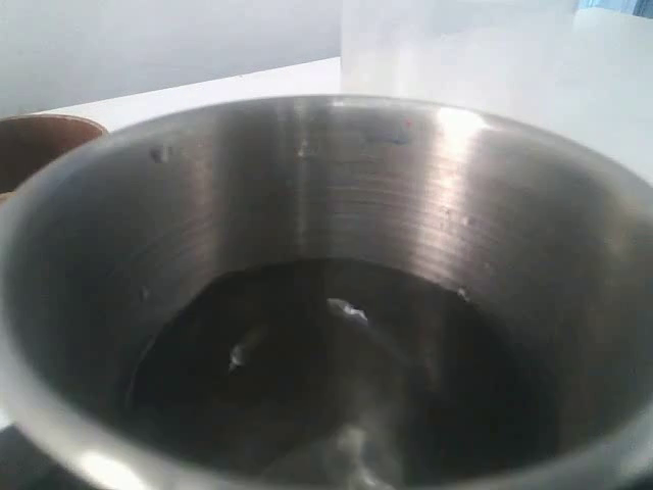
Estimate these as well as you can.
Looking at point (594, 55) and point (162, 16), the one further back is point (594, 55).
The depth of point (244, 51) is 50 centimeters.
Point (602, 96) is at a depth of 45 centimeters.
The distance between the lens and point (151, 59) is 45 centimeters.
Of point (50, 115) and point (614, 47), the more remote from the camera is point (614, 47).
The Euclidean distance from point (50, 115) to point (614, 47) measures 60 centimeters.
